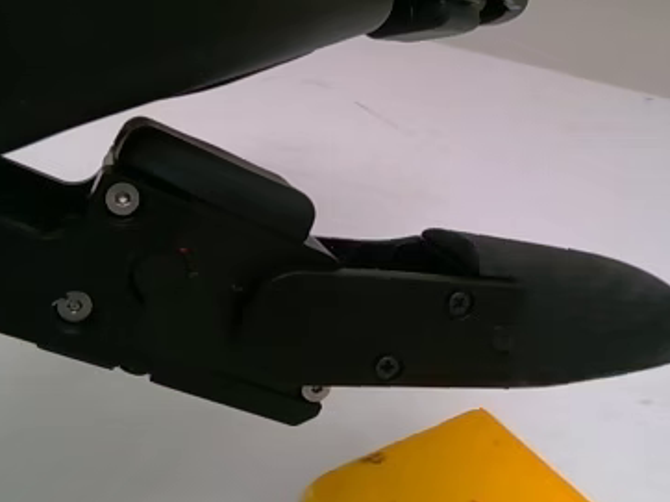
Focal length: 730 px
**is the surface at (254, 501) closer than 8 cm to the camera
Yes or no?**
No

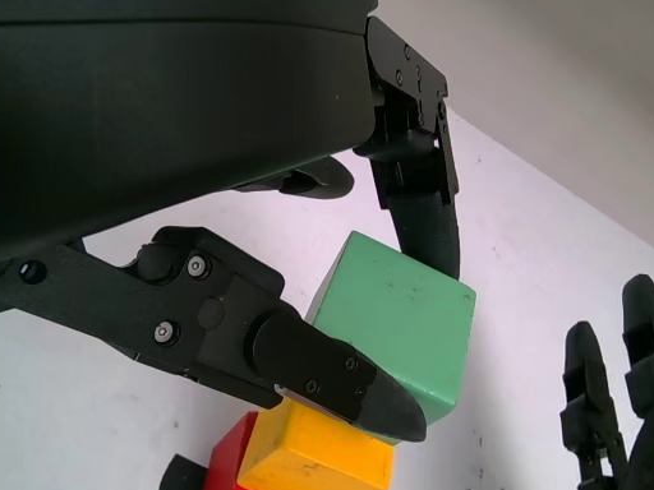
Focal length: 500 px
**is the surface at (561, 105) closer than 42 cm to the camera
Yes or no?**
No

